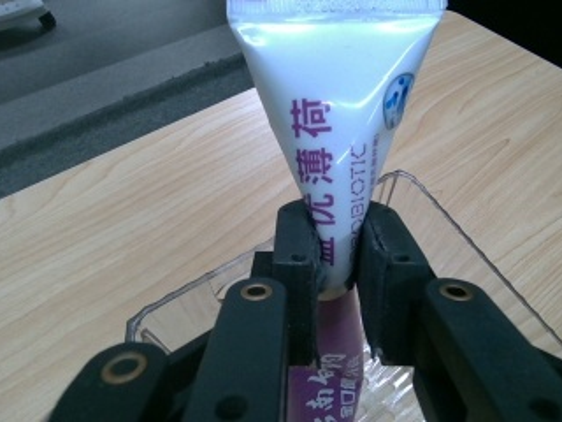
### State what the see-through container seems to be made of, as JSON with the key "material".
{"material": "clear plastic"}

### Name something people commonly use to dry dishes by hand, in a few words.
A tea towel

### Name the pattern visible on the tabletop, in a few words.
Light wood grain

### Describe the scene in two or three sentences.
A black two-fingered gripper holds a white and purple toothpaste-like tube upright by its middle. Behind and below it, a clear plastic container sits on a light wood-look tabletop. A dark grey surface is visible in the upper left.

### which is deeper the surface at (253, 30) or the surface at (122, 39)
the surface at (122, 39)

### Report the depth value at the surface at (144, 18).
1534mm

